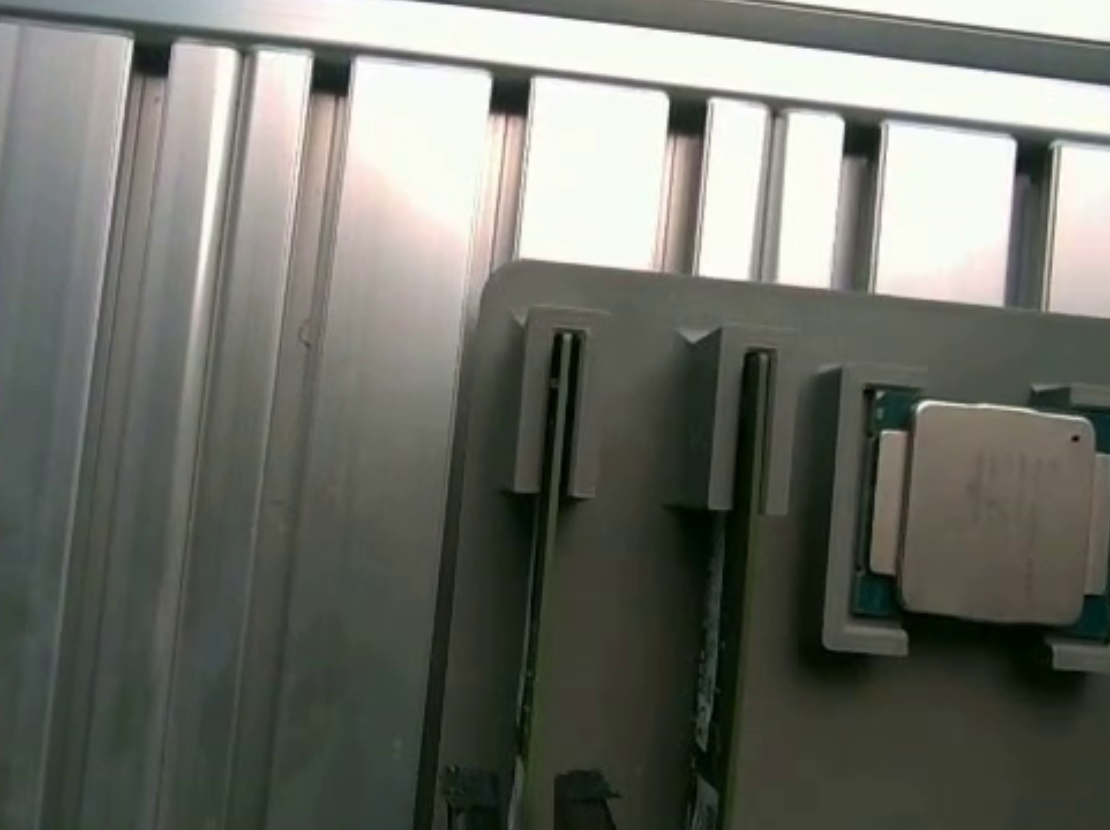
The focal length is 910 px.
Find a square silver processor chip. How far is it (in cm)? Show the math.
Pixel: (995, 545)
Edge pixels: (988, 621), (1006, 409)
Span in pixels = sqrt((1006 - 988)**2 + (621 - 409)**2) = 213 px
Real span ~ 4.2 cm
Distance from the camera = focal length * real span / span in pixels = 910 * 4.2 / 213 = 17.9 cm
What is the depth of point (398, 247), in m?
0.198
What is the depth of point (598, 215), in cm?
19.9
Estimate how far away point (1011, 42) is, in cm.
20.6
